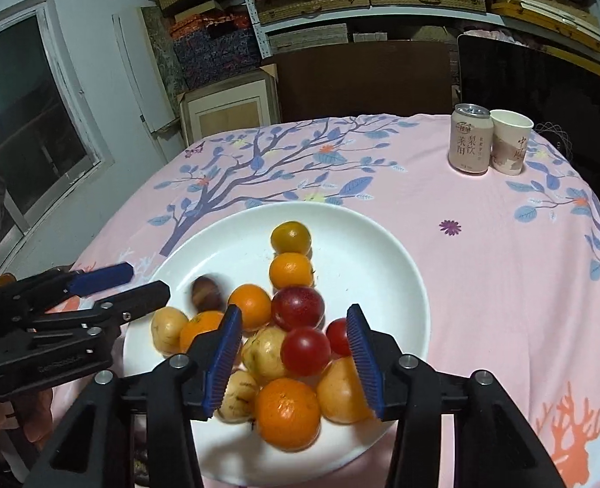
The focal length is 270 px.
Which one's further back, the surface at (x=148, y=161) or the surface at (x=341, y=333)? surface at (x=148, y=161)
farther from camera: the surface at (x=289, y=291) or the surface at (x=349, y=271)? surface at (x=349, y=271)
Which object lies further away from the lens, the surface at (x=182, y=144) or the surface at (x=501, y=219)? surface at (x=182, y=144)
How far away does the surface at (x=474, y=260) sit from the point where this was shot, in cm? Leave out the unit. 21.8
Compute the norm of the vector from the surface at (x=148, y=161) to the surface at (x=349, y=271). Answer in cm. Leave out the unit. 149.3
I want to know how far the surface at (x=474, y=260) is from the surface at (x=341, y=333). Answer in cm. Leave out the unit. 15.8
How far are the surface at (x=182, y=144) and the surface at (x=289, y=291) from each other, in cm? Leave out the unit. 167.2
